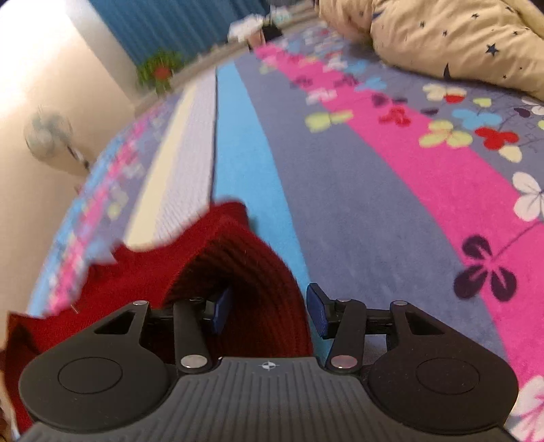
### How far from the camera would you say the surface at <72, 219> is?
about 0.740 m

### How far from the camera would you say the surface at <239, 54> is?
about 1.537 m

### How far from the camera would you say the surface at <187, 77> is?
about 1.609 m

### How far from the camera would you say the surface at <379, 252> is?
about 0.201 m

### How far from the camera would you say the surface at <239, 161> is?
about 0.403 m

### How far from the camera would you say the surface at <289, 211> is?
about 0.278 m

